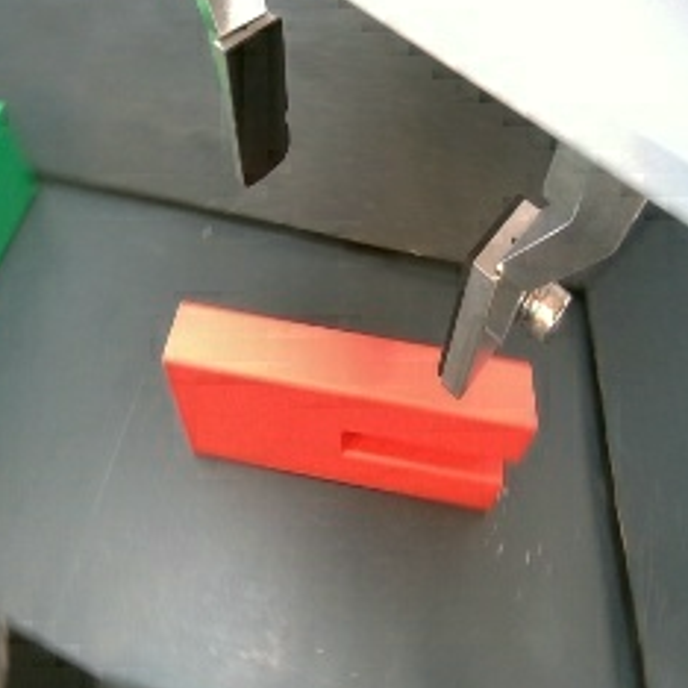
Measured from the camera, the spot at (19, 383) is 245 mm away.
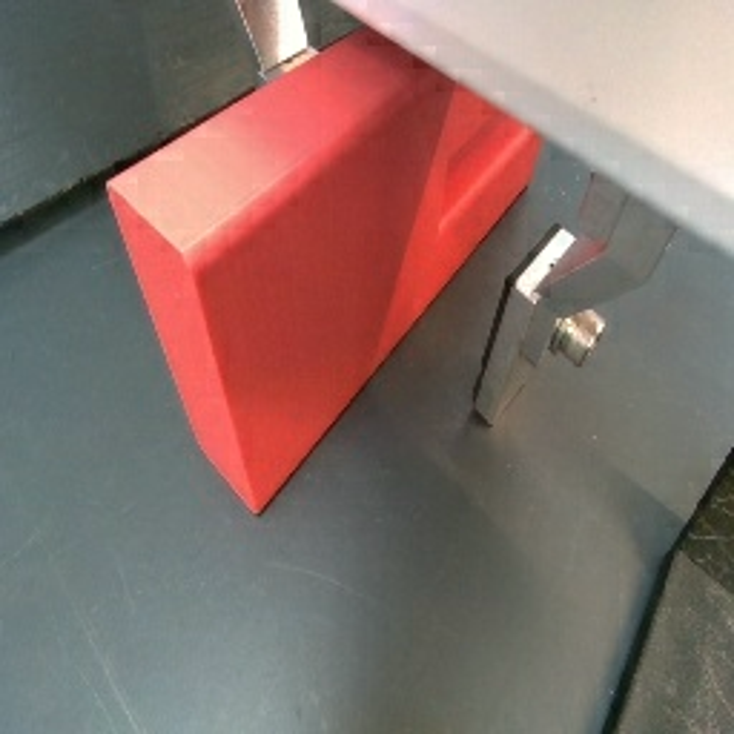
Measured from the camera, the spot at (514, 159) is 161 mm away.
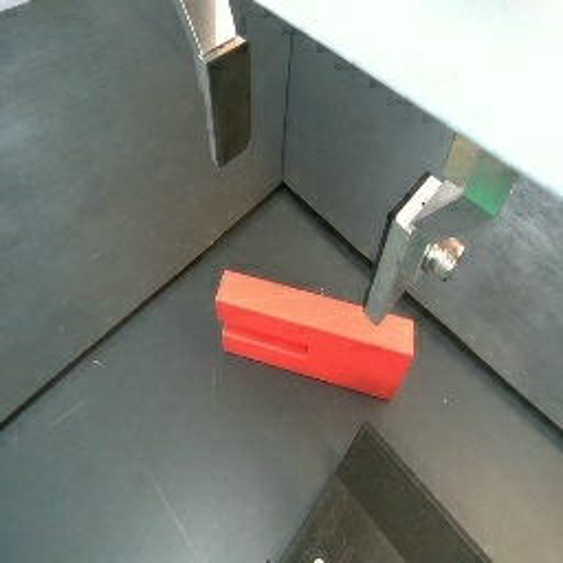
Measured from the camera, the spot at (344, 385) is 297 mm away.
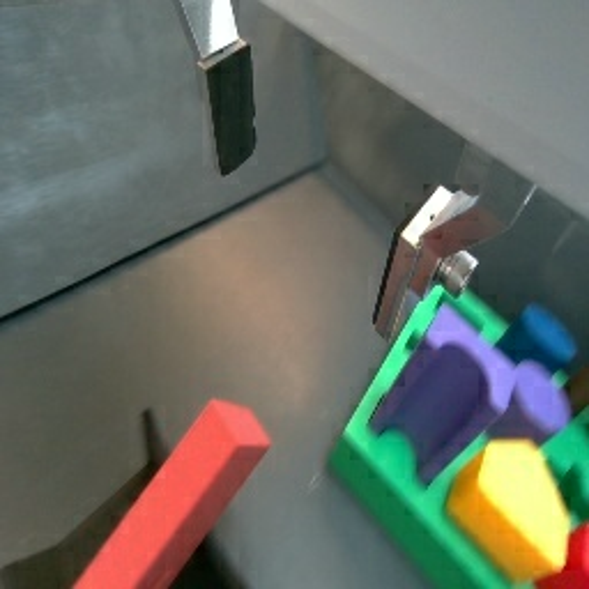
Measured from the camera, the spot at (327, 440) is 352 mm away.
